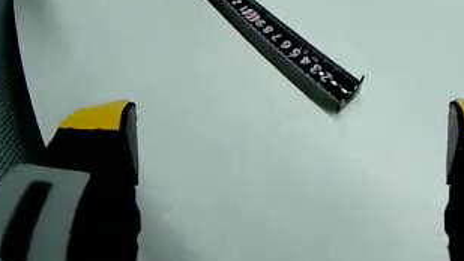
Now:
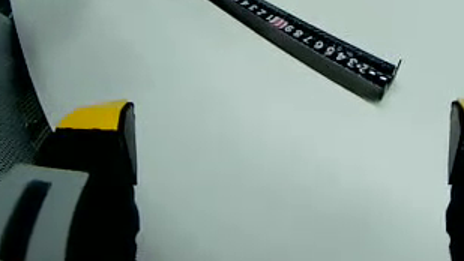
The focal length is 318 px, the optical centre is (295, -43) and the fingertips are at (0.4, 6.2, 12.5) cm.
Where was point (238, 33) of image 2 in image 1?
[213, 21]
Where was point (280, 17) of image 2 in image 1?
[253, 9]
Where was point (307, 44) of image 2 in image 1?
[273, 42]
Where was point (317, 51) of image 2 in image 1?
[282, 52]
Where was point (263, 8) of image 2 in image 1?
out of view
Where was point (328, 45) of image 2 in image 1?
[295, 46]
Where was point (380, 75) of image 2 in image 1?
[341, 86]
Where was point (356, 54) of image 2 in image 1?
[321, 61]
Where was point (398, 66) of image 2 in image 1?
[361, 81]
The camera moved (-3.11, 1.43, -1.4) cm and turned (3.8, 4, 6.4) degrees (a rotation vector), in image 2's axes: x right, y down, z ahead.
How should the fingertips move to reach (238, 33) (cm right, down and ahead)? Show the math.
Same point in image 1: (213, 21)
Lens distortion: small
Without the rotation = (213, 21) rotated by (-3.8, -4, -6.4) degrees = (196, 55)
Disparity in x = 196 - 238 = -42 px
Pixels from centre = 196 - 295 = -99 px
Depth = (focal length * move right - pixels from centre * move ahead) / disparity = (318 * (-3.11) - (-99) * (-1.4)) / (-42) = (-988.98 - 138.6) / (-42) = -1127.58 / (-42) = 26.8 cm
Right of the camera ~ -5.0 cm
Down from the camera ~ 6.7 cm
From the fingertips = (right, down, depth) - fingertips = (-5.0, 6.7, 26.8) - (0.4, 6.2, 12.5) = (-5.4, 0.5, 14.3) cm
Would closing now pinch that exact spot? no
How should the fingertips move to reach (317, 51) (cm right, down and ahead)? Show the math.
Same point in image 1: (282, 52)
Lens distortion: small
Without the rotation = (282, 52) rotated by (-3.8, -4, -6.4) degrees = (271, 78)
Disparity in x = 271 - 317 = -46 px
Pixels from centre = 271 - 295 = -24 px
Depth = (focal length * move right - pixels from centre * move ahead) / disparity = (318 * (-3.11) - (-24) * (-1.4)) / (-46) = (-988.98 - 33.6) / (-46) = -1022.58 / (-46) = 22.2 cm
Right of the camera ~ 1.6 cm
Down from the camera ~ 6.8 cm
From the fingertips = (right, down, depth) - fingertips = (1.6, 6.8, 22.2) - (0.4, 6.2, 12.5) = (1.2, 0.6, 9.7) cm
Would closing now pinch that exact spot? no
